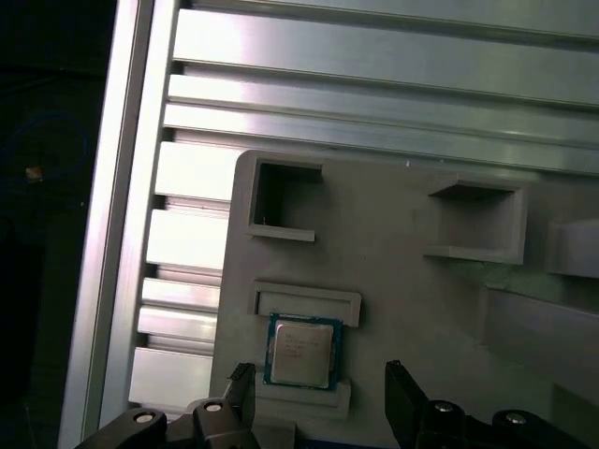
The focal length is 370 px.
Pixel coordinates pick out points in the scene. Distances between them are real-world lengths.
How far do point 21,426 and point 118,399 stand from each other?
3.924 feet

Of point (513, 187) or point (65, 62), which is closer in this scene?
point (513, 187)

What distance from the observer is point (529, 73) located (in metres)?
0.213

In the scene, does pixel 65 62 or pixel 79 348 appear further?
pixel 65 62

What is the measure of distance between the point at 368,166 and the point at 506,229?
0.249ft

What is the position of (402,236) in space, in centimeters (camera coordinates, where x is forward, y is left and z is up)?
(20.4, -5.7, -0.4)

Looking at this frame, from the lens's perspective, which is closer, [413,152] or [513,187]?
[513,187]

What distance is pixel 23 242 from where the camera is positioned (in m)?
1.081

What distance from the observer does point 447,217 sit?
203mm

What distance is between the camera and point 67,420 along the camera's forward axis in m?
0.209

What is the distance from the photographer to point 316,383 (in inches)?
7.41

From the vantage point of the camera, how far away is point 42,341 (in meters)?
1.070

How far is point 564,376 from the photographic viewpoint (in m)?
0.136

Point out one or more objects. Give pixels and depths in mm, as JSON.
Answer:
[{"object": "cpu", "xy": [301, 350], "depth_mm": 189}, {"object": "grey holder plate", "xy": [393, 309], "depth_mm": 202}]

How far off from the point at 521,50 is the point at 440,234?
0.120 meters

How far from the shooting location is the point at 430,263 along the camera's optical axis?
0.203m

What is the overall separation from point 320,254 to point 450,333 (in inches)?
3.28

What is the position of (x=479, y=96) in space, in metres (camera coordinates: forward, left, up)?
(0.214, -0.105, 0.077)
